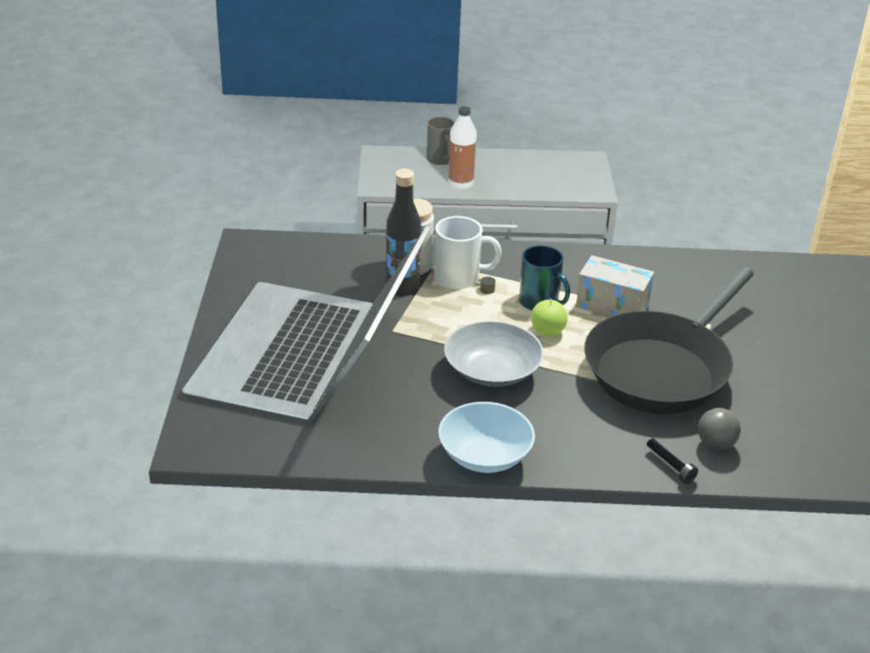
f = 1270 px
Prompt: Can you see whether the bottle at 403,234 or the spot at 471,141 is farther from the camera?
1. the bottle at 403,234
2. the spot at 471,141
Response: 2.

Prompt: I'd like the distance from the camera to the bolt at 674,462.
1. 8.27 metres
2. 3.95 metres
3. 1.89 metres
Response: 3.

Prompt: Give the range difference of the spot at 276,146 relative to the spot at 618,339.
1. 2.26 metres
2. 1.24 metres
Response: 1.

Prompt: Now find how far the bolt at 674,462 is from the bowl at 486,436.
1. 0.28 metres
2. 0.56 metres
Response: 1.

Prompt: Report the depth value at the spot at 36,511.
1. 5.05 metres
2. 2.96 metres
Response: 2.

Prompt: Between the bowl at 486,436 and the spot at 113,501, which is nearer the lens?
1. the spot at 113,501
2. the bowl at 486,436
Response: 2.

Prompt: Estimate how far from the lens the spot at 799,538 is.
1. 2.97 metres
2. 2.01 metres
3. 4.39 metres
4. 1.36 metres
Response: 1.

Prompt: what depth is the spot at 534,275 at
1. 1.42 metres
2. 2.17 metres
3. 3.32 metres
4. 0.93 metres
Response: 2.

